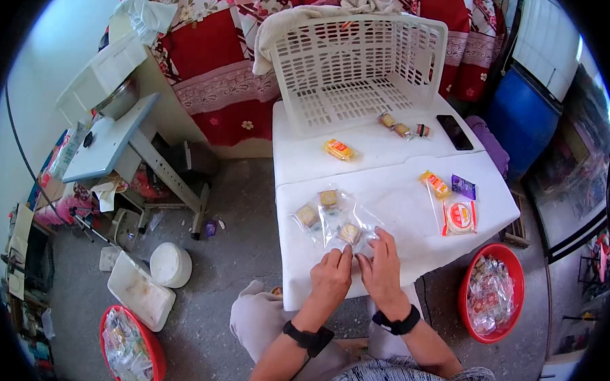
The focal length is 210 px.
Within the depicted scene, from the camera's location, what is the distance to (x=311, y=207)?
47.6 centimetres

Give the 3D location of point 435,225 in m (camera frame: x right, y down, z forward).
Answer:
(0.300, 0.077, 0.410)

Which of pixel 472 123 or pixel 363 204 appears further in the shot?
pixel 472 123

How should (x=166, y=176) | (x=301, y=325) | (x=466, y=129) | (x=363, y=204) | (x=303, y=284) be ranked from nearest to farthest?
1. (x=301, y=325)
2. (x=303, y=284)
3. (x=363, y=204)
4. (x=466, y=129)
5. (x=166, y=176)

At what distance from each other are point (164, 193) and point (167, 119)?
428 mm

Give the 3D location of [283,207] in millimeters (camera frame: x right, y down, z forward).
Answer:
(-50, 42, 500)

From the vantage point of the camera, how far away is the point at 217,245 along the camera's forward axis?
0.930 metres

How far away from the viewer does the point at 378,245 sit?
34.6 centimetres

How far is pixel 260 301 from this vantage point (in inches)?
15.31

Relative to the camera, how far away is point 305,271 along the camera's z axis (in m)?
0.411

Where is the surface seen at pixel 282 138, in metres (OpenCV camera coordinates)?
(-0.068, -0.160, 0.628)

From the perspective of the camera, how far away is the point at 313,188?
504 millimetres

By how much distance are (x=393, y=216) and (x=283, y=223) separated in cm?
25.2

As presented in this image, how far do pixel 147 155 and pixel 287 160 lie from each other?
1.806 ft

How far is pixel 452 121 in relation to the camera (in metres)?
0.946

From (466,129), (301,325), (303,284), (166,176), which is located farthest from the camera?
(166,176)

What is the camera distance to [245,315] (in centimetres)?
35.5

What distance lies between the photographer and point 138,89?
22.31 inches

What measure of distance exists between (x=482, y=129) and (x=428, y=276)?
66.8cm

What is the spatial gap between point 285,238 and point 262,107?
65.0 cm

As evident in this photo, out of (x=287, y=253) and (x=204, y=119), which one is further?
(x=204, y=119)

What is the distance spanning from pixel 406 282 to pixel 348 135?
42.3cm

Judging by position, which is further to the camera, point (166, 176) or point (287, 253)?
point (166, 176)
